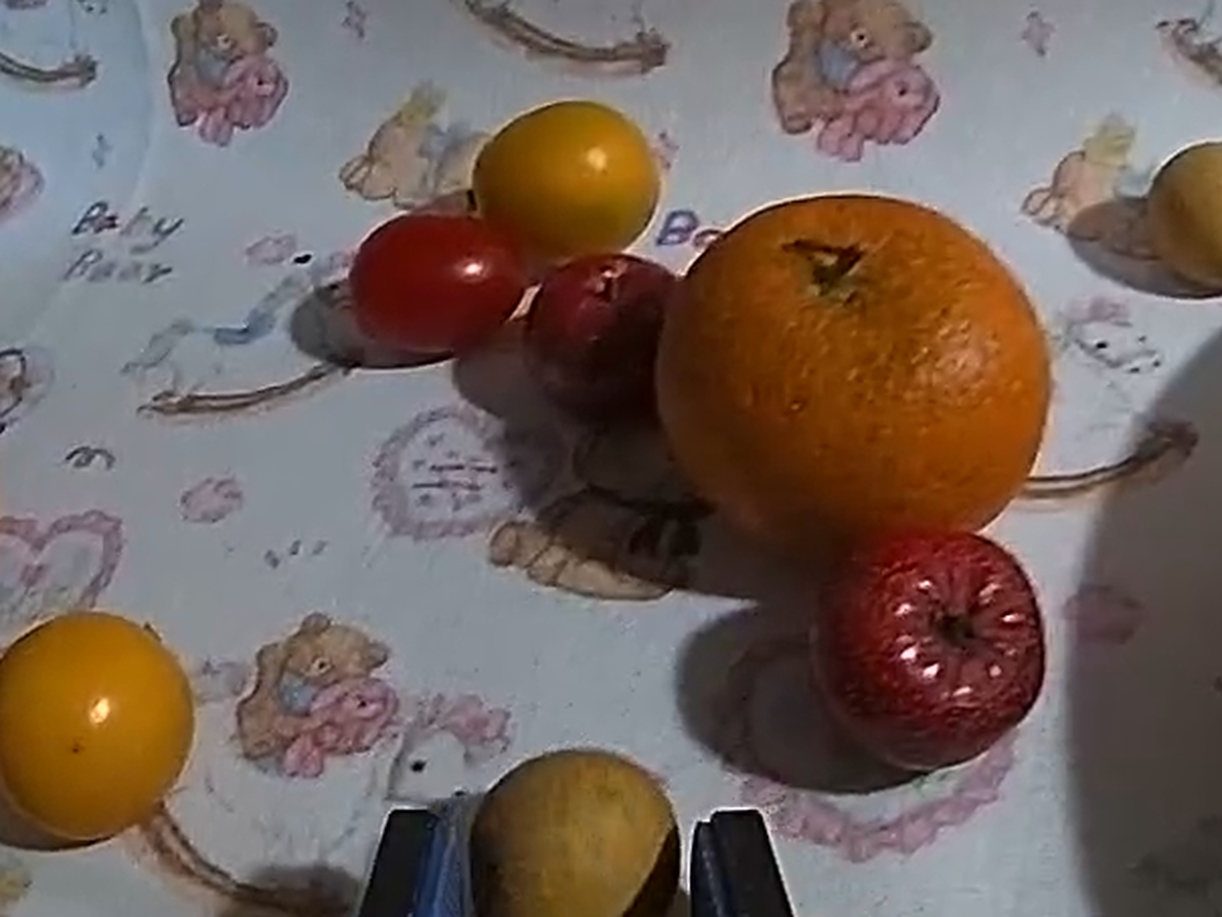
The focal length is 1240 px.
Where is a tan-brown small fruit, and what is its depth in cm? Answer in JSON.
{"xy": [577, 857], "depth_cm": 11.3}
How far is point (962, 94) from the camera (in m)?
0.205
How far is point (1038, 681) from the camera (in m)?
0.131
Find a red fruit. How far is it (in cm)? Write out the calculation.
Location: (927, 646)
Edge pixels: (929, 533), (929, 768)
Span in the image = 768 - 533 = 235 px
Actual span ≈ 2.6 cm
Depth = focal length · actual span / span in the image = 1240 · 2.6 / 235 = 13.7 cm
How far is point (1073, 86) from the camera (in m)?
0.198
